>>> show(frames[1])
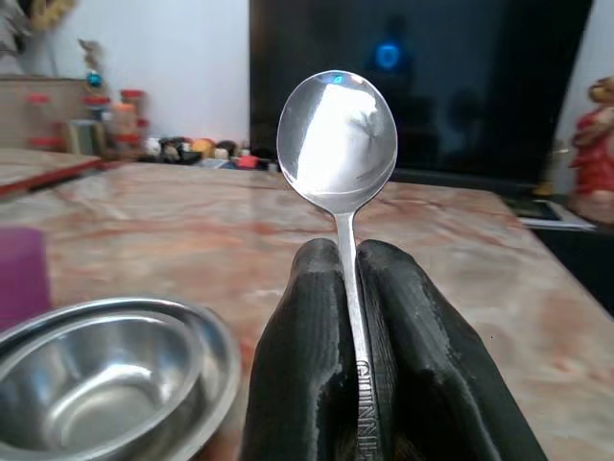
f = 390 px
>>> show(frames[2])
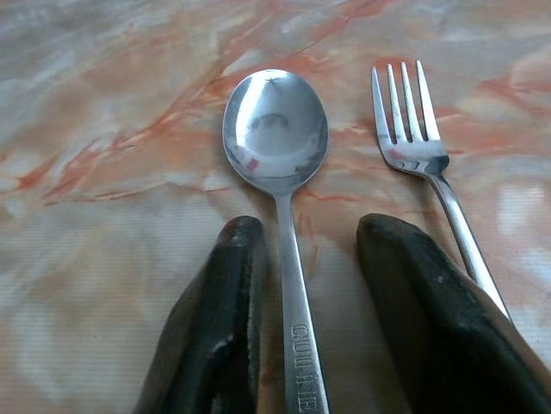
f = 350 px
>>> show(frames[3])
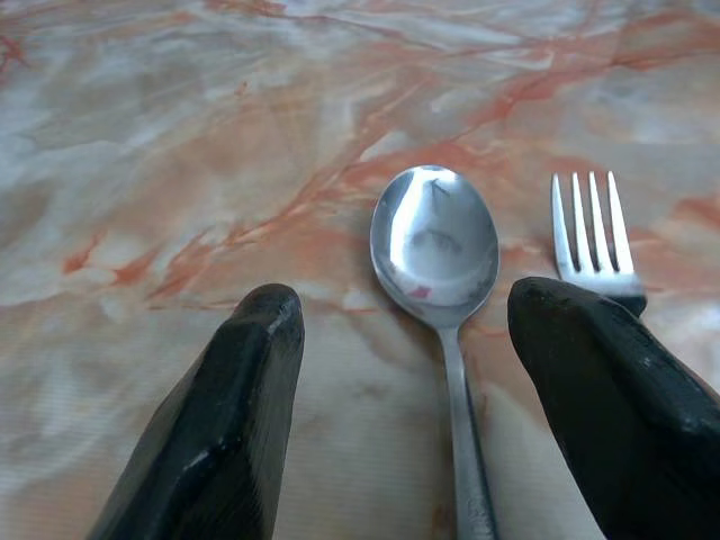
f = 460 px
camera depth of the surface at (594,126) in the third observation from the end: 110.3 cm
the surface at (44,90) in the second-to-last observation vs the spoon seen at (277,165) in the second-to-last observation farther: The surface at (44,90) in the second-to-last observation
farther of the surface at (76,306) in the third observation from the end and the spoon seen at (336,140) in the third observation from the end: The surface at (76,306) in the third observation from the end
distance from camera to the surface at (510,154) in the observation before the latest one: 12.1 cm
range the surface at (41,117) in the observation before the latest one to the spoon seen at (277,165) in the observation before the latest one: 13.1 cm
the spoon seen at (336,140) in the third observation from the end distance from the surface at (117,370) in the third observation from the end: 21.8 cm
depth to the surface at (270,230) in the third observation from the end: 55.2 cm
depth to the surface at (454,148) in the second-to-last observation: 12.5 cm
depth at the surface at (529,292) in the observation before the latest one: 8.9 cm
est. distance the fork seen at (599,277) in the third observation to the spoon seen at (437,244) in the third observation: 5.0 cm
